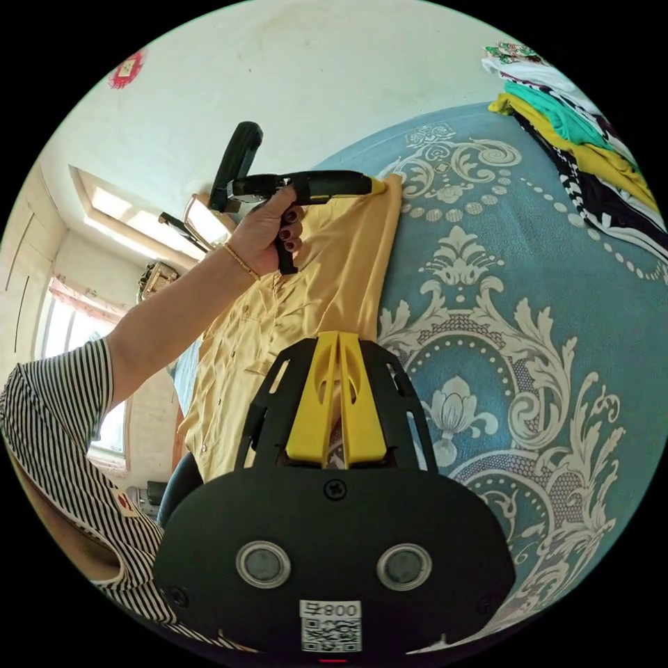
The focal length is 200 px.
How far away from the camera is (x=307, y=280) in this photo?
0.337 meters

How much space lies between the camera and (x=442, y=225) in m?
0.204

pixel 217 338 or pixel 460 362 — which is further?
pixel 217 338

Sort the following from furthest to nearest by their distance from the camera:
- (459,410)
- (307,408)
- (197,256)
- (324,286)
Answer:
(197,256) > (324,286) > (459,410) > (307,408)

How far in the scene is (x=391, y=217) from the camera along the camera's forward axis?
249 mm

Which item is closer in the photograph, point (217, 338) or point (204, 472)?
point (204, 472)

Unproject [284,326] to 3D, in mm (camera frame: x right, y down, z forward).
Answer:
(-87, -21, 342)

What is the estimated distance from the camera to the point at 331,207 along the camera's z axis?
39.0 centimetres

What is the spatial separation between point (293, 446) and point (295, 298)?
31.7 centimetres

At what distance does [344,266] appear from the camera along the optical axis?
28.7 cm

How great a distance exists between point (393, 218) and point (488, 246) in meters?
0.142

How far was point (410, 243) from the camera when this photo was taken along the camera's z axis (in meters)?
0.229

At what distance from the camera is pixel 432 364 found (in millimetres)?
168

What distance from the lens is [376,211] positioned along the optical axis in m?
0.275

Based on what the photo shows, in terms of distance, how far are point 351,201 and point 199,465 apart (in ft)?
2.457

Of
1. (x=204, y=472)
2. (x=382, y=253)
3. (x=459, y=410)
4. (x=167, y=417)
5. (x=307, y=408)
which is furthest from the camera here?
(x=167, y=417)

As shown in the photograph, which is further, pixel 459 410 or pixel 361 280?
pixel 361 280

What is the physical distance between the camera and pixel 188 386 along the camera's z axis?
79.1 centimetres

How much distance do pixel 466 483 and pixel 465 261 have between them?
0.694 feet

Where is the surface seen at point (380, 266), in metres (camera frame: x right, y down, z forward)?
(0.060, -0.092, 0.236)

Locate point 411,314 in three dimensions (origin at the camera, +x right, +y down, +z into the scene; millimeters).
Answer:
(83, -26, 197)

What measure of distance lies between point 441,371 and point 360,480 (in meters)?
0.145

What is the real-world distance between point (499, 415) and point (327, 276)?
286 millimetres
